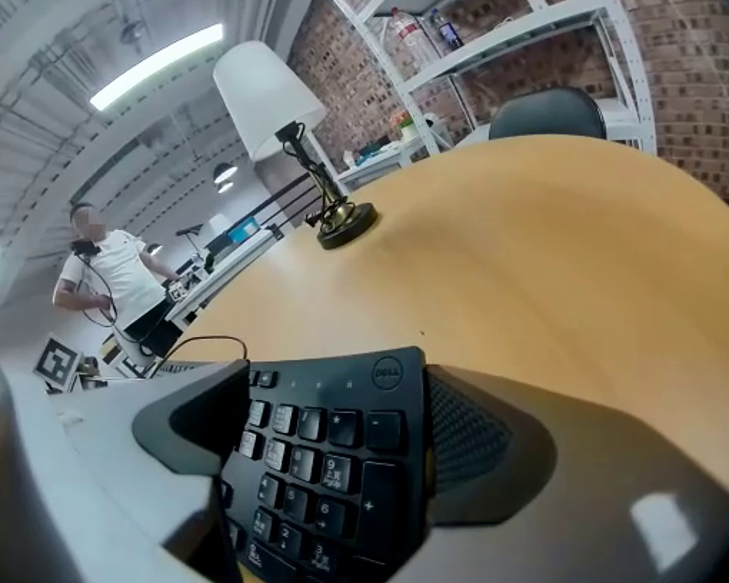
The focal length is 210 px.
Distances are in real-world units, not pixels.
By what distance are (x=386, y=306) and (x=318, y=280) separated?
14.9 centimetres

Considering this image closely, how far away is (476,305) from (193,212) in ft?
19.469

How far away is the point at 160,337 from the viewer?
0.982 m

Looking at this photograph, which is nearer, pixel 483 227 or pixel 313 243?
pixel 483 227

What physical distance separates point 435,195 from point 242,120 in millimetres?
337

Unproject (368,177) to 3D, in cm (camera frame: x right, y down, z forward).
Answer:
(4.1, -83.7, 146.4)

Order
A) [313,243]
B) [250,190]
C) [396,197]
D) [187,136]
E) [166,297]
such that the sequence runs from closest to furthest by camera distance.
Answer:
[396,197] → [313,243] → [166,297] → [187,136] → [250,190]

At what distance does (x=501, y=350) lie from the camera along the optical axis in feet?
0.398

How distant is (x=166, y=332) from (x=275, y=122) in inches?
56.28

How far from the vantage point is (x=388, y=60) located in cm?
69.4

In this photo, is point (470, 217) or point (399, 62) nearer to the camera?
point (470, 217)

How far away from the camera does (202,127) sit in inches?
99.63

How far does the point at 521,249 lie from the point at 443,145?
3.925 ft

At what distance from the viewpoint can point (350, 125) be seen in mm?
1993

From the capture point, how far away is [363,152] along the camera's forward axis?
59.50 inches

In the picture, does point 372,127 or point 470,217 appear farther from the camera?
point 372,127

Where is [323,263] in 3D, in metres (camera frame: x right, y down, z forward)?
(-0.069, -0.047, 0.359)

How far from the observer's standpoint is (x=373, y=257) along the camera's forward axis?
0.284m

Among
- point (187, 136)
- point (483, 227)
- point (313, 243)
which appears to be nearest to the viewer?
point (483, 227)

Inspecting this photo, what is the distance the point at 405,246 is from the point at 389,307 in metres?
0.100

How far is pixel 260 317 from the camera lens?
324 mm

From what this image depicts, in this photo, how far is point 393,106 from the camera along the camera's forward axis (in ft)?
4.934

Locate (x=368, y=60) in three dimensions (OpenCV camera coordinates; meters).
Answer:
(0.100, -1.936, 1.230)
